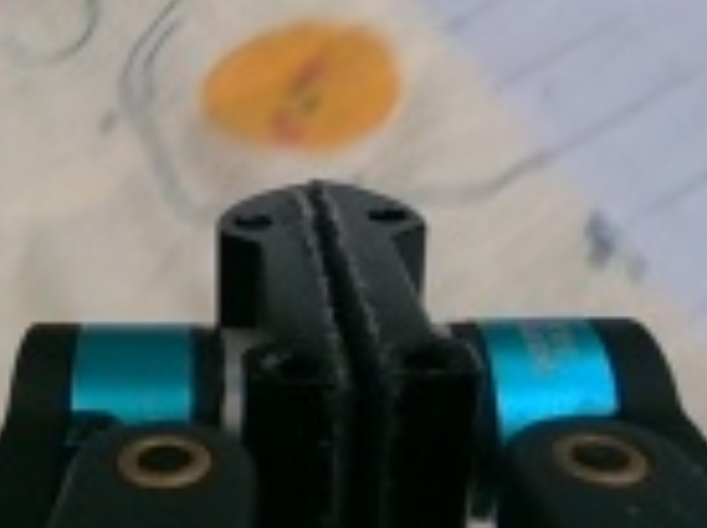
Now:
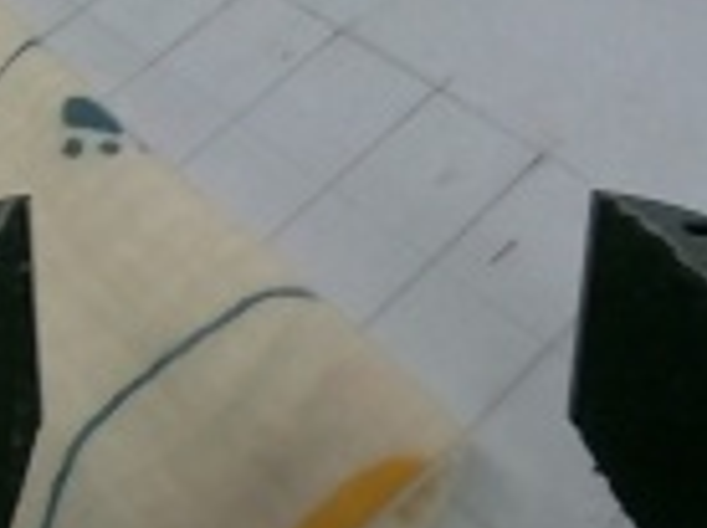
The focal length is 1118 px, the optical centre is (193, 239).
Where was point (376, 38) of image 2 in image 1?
out of view
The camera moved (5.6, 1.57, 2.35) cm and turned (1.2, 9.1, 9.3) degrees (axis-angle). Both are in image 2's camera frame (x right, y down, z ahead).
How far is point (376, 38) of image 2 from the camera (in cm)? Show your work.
Same point in image 1: out of view, so can't triangulate
Depth ~ 17.6 cm
